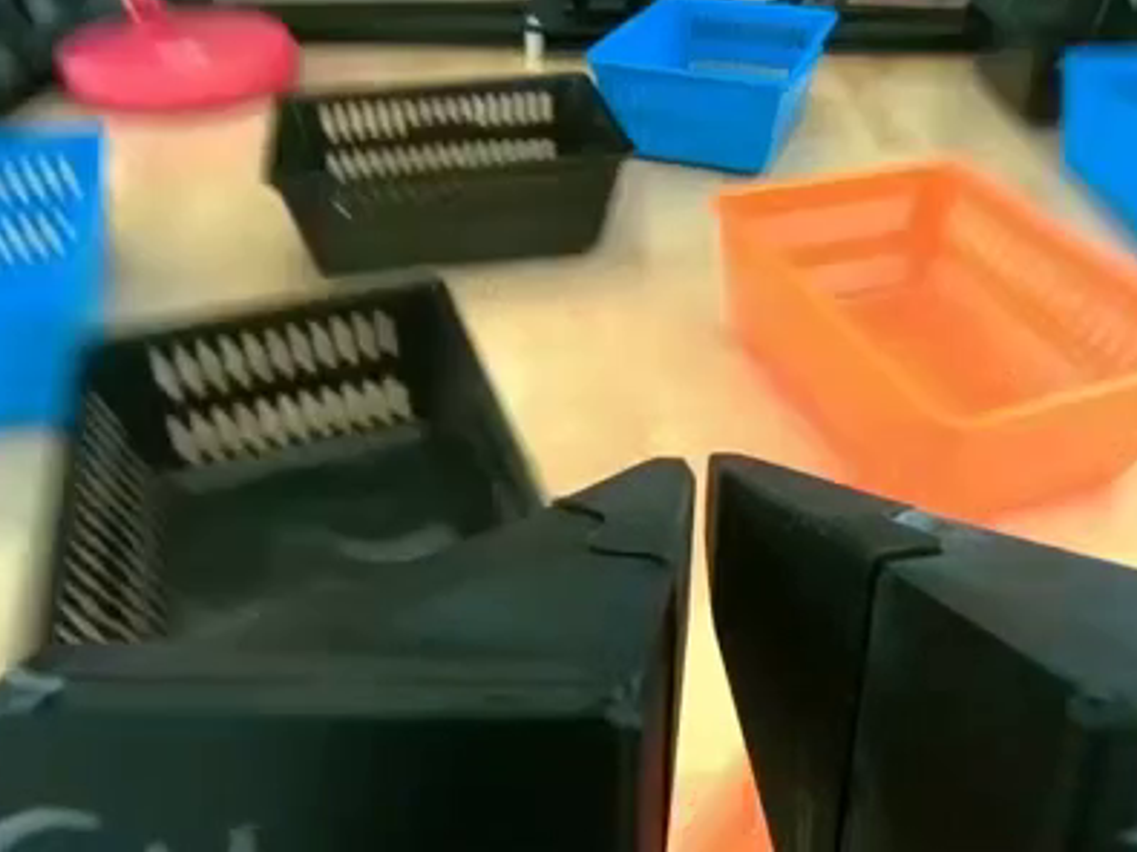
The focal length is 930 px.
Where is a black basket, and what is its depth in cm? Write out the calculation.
Pixel: (447, 174)
Edge pixels: (278, 189), (623, 160)
Size in pixels = sqrt((623 - 278)^2 + (189 - 160)^2) = 346 px
True size ≈ 14.5 cm
Distance = focal length * true size / size in pixels = 930 * 14.5 / 346 = 39.0 cm
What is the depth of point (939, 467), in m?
0.277
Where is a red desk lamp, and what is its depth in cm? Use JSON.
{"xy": [174, 59], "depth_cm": 57.7}
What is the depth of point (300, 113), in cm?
46.1
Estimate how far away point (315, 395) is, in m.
0.326
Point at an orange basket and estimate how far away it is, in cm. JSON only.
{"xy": [991, 361], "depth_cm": 37.4}
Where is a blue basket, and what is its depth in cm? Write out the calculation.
Pixel: (703, 99)
Edge pixels: (592, 67), (804, 93)
Size in pixels = sqrt((804 - 592)^2 + (93 - 67)^2) = 214 px
True size ≈ 11.4 cm
Distance = focal length * true size / size in pixels = 930 * 11.4 / 214 = 49.5 cm
